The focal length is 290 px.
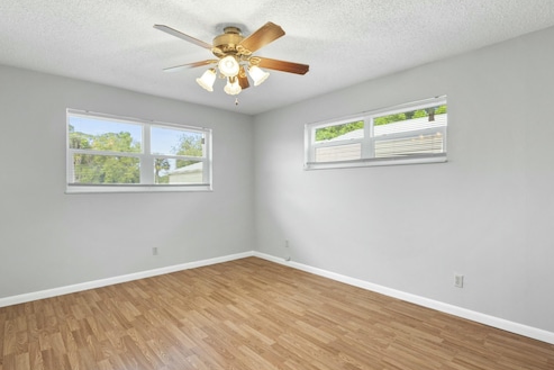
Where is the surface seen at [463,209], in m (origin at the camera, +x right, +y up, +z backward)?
(1.81, -0.24, -2.82)

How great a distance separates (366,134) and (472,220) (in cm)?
153

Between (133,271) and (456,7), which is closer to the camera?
(456,7)

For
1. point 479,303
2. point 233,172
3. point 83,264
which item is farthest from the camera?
point 233,172

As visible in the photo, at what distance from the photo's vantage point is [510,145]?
256 cm

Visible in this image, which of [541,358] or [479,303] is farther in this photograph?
[479,303]

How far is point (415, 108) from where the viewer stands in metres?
3.25

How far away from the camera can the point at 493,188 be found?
8.68 feet

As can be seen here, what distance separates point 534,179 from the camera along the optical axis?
2.43 meters

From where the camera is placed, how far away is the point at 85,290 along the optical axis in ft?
11.5

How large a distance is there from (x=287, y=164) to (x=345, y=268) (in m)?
1.81

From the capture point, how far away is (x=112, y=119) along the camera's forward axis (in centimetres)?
385

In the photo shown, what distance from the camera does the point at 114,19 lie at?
7.53ft

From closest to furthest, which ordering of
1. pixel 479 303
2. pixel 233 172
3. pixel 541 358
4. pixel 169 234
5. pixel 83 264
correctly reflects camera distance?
pixel 541 358
pixel 479 303
pixel 83 264
pixel 169 234
pixel 233 172

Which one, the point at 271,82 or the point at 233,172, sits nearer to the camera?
the point at 271,82

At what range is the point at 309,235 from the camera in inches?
169

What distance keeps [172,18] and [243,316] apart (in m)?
2.65

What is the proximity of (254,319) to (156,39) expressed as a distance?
2.70 metres

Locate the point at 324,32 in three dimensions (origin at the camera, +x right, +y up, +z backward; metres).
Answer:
(0.40, 1.28, -2.48)

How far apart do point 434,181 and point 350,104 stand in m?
1.46

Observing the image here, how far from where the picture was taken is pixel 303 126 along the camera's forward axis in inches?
174

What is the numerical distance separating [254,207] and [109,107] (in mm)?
2698

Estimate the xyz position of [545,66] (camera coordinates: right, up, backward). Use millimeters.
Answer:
(2193, 960, -2391)
